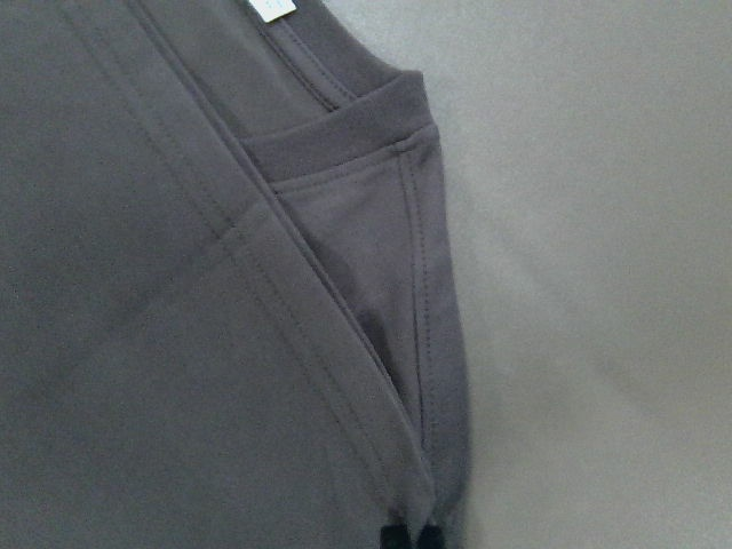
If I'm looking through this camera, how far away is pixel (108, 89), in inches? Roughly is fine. 7 in.
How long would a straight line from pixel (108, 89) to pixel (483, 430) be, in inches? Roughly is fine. 7 in.
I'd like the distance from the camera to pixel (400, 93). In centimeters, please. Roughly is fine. 18 cm.
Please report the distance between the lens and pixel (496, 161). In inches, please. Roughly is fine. 7 in.
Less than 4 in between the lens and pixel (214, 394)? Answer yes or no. No.
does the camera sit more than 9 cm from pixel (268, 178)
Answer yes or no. Yes.
